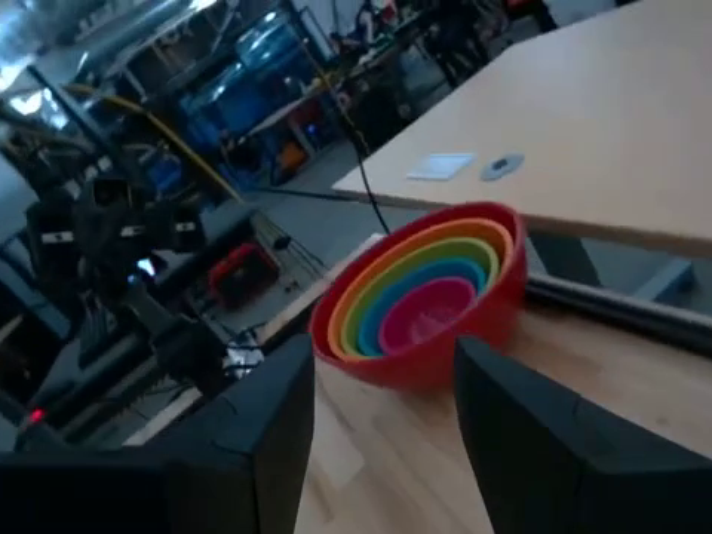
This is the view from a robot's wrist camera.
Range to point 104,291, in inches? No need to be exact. The depth is 23 in.
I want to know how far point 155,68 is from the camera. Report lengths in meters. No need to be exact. Maybe 4.60 m.
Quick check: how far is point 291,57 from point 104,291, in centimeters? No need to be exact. Estimated: 488 cm.
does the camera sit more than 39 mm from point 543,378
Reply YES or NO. YES
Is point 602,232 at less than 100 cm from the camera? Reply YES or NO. YES
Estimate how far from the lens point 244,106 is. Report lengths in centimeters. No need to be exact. That's 492 cm.
